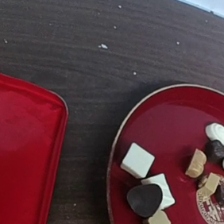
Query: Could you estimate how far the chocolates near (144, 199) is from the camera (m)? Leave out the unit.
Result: 0.237
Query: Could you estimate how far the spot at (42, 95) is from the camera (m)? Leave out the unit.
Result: 0.272
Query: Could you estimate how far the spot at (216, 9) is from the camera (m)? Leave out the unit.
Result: 0.565
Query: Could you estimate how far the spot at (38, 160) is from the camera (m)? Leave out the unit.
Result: 0.240
